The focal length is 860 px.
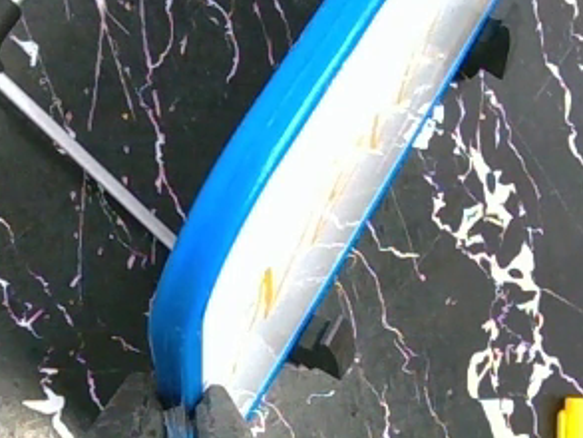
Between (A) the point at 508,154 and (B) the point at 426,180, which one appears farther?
(A) the point at 508,154

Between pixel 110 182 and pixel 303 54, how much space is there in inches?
7.74

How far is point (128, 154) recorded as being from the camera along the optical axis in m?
0.292

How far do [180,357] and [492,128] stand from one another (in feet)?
1.009

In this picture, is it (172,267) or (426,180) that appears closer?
(172,267)

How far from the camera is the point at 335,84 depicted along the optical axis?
104mm

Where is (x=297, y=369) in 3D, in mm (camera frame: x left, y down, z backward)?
(-2, 57, -327)

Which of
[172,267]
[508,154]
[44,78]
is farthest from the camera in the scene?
[508,154]

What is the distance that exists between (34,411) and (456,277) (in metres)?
0.192

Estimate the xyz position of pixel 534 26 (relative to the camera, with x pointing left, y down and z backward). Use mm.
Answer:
(-108, -86, -414)

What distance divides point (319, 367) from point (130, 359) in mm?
78

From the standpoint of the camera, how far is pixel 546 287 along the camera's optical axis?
16.13 inches

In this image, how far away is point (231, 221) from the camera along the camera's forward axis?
0.307 ft

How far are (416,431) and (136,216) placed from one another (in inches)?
6.05

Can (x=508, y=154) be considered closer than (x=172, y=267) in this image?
No

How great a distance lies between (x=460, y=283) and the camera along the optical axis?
37.8 centimetres

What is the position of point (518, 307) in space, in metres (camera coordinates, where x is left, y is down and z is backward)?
(-0.100, 0.041, -0.399)

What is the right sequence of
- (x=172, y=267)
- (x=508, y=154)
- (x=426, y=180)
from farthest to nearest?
1. (x=508, y=154)
2. (x=426, y=180)
3. (x=172, y=267)

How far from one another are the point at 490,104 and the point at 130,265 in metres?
0.188

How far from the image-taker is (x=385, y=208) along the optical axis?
35.7 centimetres

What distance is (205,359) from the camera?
0.121 meters

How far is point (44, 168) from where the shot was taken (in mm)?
274

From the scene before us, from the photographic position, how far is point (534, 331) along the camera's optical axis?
0.404 metres
